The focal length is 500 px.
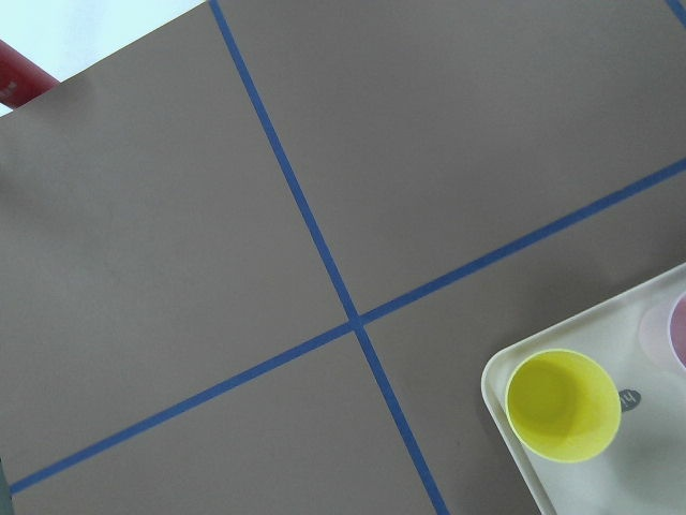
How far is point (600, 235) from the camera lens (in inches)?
17.44

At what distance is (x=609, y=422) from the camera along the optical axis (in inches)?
13.82

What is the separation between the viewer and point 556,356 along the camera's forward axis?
386 millimetres

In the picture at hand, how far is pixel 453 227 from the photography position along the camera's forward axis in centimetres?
46.8

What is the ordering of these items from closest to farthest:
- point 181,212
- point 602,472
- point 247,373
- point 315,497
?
point 602,472 → point 315,497 → point 247,373 → point 181,212

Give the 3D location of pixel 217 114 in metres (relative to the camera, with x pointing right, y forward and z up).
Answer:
(-0.136, 0.535, 0.157)

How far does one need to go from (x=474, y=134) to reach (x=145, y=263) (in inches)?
14.05

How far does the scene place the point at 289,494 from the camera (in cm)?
45.2

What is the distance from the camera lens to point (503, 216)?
1.514 ft

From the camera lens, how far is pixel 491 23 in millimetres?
496

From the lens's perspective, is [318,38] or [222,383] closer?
[222,383]

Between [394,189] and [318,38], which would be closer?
[394,189]

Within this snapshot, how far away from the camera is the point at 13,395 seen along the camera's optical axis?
520 millimetres

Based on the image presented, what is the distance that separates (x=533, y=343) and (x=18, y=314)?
526 mm

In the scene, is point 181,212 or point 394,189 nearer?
point 394,189

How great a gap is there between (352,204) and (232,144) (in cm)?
14.7

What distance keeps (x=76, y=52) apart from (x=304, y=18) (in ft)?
1.209

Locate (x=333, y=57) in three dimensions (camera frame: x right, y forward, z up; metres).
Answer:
(-0.010, 0.522, 0.212)

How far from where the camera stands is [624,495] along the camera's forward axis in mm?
403

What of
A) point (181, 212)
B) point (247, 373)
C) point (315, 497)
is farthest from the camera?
point (181, 212)

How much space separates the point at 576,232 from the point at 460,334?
138 millimetres

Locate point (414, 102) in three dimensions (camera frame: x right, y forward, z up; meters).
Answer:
(0.070, 0.497, 0.157)

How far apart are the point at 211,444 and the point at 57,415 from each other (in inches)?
6.74
